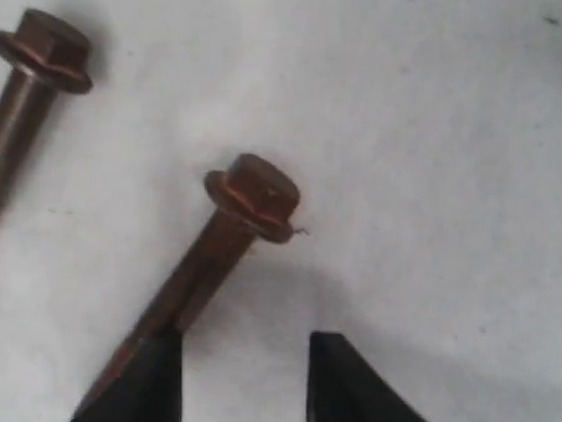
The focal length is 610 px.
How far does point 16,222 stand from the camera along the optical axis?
0.141 meters

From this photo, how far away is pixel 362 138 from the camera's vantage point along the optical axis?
5.03 inches

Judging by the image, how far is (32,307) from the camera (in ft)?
0.472

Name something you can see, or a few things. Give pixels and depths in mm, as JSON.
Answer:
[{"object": "copper hex-flange bolt", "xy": [233, 232], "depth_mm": 124}]

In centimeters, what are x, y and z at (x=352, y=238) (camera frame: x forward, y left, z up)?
(13.1, -1.5, -0.6)

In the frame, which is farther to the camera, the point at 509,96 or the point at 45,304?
the point at 45,304

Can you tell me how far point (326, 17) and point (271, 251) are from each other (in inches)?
1.97

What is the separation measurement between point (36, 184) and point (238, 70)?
5.4 centimetres

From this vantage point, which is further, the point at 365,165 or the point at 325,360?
the point at 365,165

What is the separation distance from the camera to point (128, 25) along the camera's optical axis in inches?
5.12

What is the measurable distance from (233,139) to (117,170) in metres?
0.028

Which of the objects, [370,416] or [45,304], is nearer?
[370,416]

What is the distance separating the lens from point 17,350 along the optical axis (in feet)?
0.480

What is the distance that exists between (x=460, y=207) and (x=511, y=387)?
0.129 ft

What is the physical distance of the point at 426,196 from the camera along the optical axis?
0.128 m

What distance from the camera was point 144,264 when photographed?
13.8 centimetres

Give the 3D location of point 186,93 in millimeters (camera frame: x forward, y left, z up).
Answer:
(131, 20, 25)

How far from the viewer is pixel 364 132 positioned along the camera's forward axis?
12.8cm
